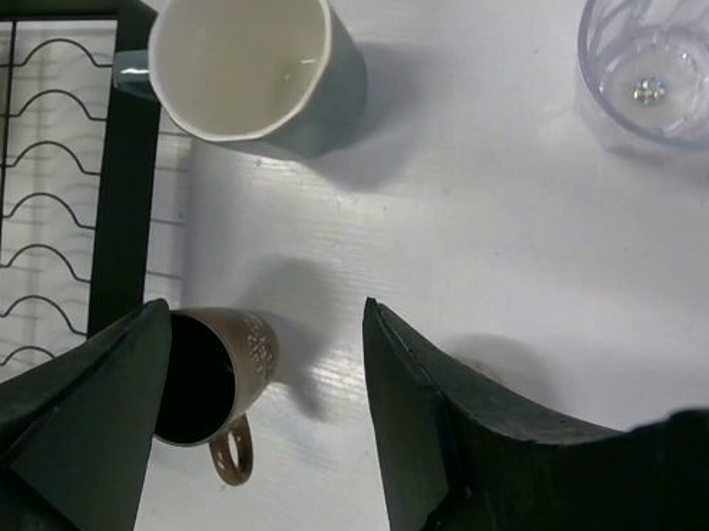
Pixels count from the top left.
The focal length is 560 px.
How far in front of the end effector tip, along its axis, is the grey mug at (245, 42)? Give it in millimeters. 169
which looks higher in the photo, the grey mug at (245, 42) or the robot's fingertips the grey mug at (245, 42)
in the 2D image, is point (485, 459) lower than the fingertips yes
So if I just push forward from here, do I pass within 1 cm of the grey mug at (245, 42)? no
